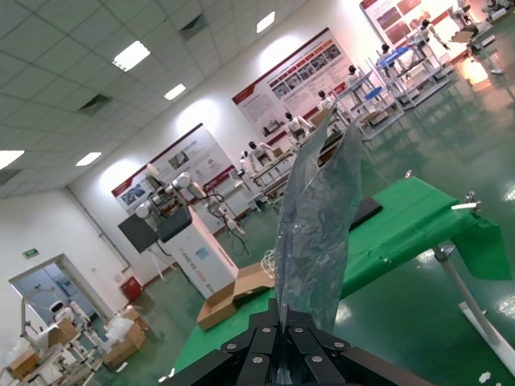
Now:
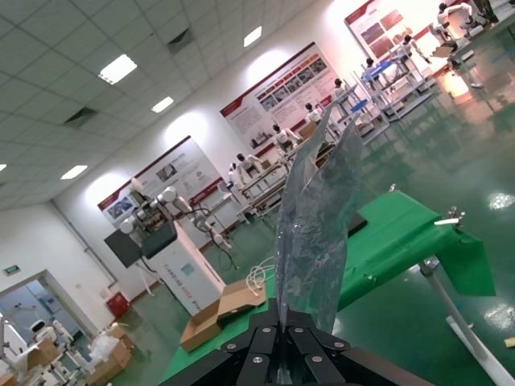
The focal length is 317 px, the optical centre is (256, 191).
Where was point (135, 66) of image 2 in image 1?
[148, 52]
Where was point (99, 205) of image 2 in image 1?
[113, 192]
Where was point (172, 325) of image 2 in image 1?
[184, 309]
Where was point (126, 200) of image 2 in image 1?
[139, 187]
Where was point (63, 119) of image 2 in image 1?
[77, 106]
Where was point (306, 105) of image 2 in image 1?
[319, 93]
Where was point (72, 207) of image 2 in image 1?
[87, 194]
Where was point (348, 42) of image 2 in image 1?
[363, 27]
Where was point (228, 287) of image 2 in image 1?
[242, 270]
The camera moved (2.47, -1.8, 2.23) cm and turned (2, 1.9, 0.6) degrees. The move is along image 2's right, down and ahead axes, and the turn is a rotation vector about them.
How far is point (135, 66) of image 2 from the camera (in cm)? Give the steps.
In image 1: (148, 52)
Lens distortion: small
With the camera's turn undone = (148, 52) rotated by (-2, -1.9, -0.6) degrees = (136, 65)
Shift in x = 136 - 135 = 1 px, too small to triangulate
Depth by eye ≈ 615.2 cm
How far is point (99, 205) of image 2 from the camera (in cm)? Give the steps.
In image 1: (113, 192)
Lens distortion: small
With the camera's turn undone = (113, 192) rotated by (-2, -1.9, -0.6) degrees = (100, 205)
Shift in x = 100 - 99 = 1 px, too small to triangulate
Depth by eye ≈ 952.5 cm
